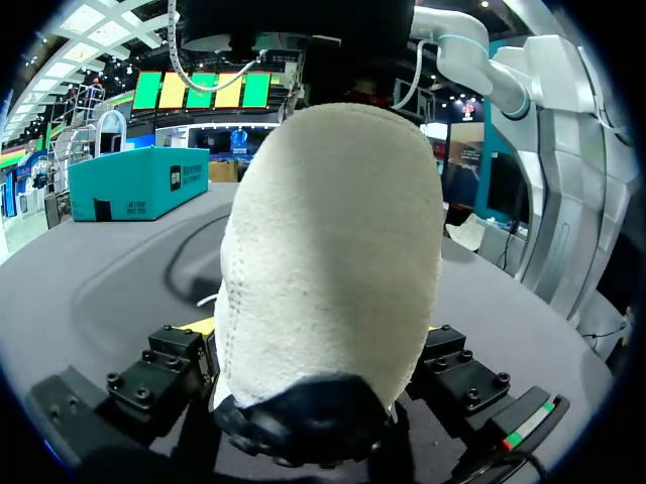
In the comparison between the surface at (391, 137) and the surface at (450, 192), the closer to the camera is the surface at (391, 137).
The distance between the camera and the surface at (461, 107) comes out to 2.6 metres.
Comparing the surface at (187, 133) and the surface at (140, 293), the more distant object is the surface at (187, 133).
